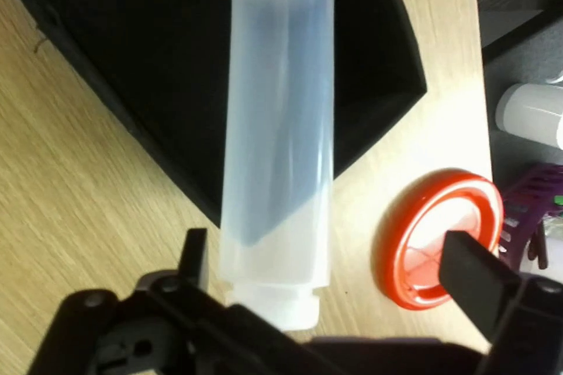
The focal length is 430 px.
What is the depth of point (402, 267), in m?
0.367
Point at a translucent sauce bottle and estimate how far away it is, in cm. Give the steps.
Pixel: (274, 265)
Endpoints: (226, 152), (332, 155)
Size in pixels = √((332 − 226)² + (155 − 152)²) = 106 px
Actual size ≈ 4.6 cm
Depth = focal length × actual size / size in pixels = 430 × 4.6 / 106 = 18.7 cm
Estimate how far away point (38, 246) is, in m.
0.244
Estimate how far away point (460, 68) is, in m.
0.325
